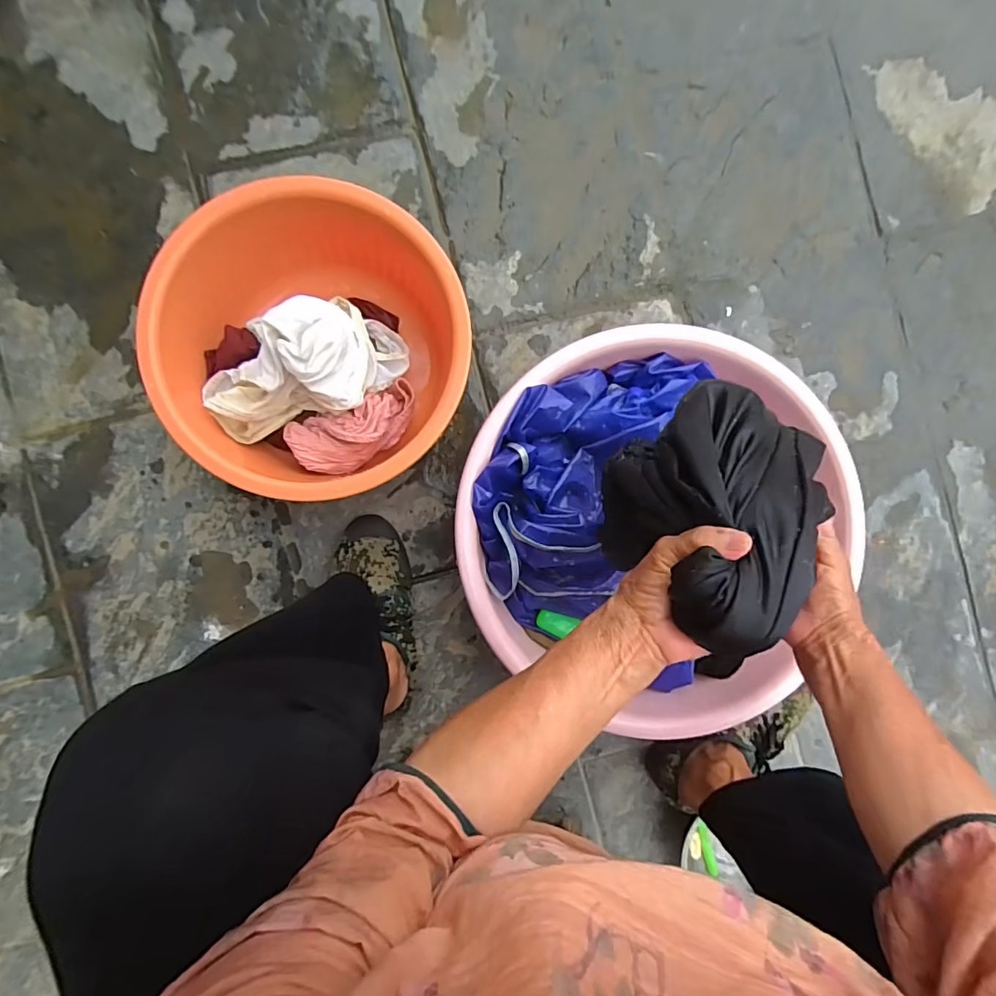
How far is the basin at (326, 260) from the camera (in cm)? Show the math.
Edges: (135, 339), (472, 339)
True span ≈ 41.1 cm
Span in the image = 472 - 135 = 337 px
Focal length ≈ 490 px
Distance = focal length × true span / span in the image = 490 × 41.1 / 337 = 59.8 cm
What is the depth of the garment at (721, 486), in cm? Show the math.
Edges: (627, 444), (781, 639)
True span ≈ 18.7 cm
Span in the image = √((781 - 627)² + (639 - 444)²) = 248 px
Distance = focal length × true span / span in the image = 490 × 18.7 / 248 = 36.9 cm
